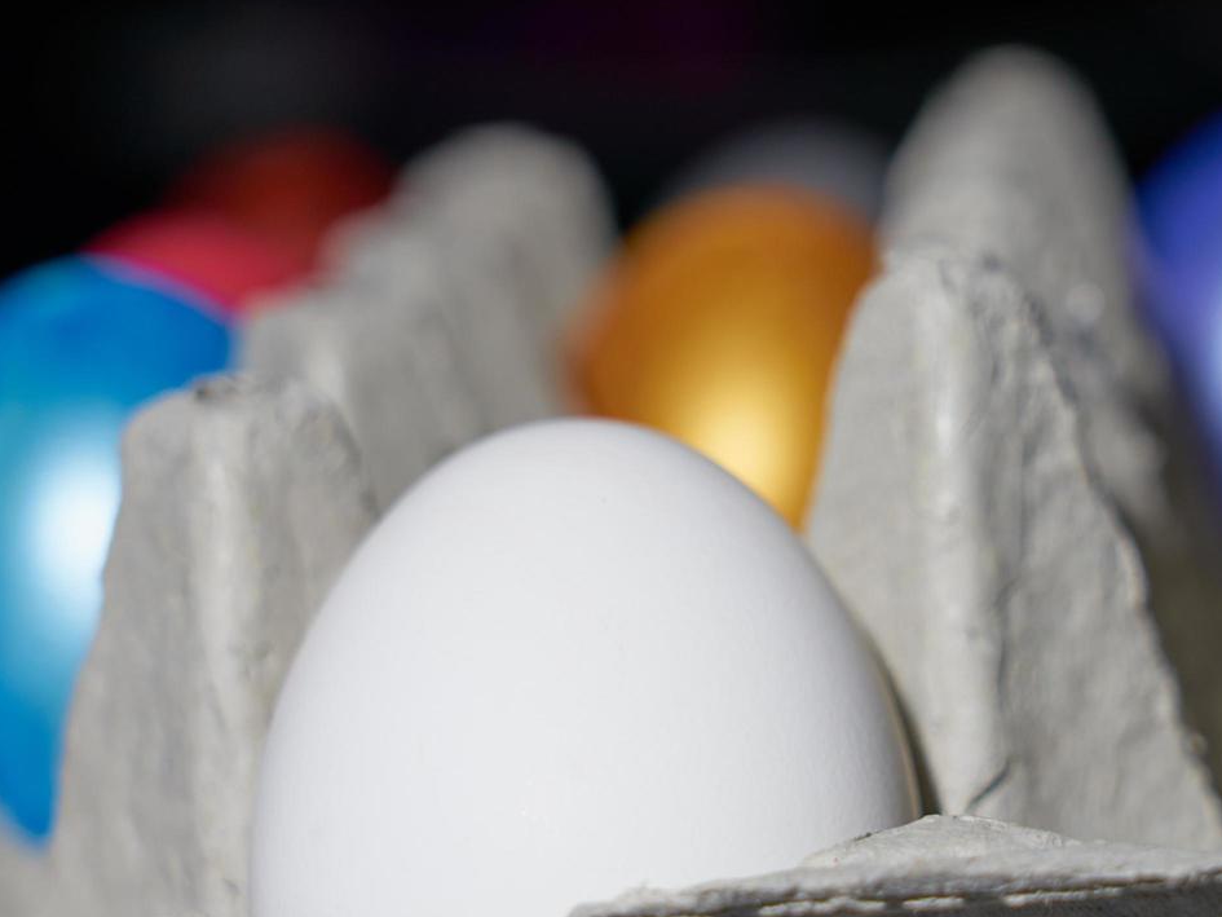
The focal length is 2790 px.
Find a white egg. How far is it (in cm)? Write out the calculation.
Pixel: (560, 705)
Opposite edges: (257, 819), (839, 602)
Apparent span = sqrt((839 - 257)^2 + (819 - 602)^2) = 621 px
True span ≈ 4.6 cm
Distance from the camera = focal length * true span / apparent span = 2790 * 4.6 / 621 = 20.7 cm
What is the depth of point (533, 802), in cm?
20.3
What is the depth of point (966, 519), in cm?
22.2
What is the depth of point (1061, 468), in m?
0.230
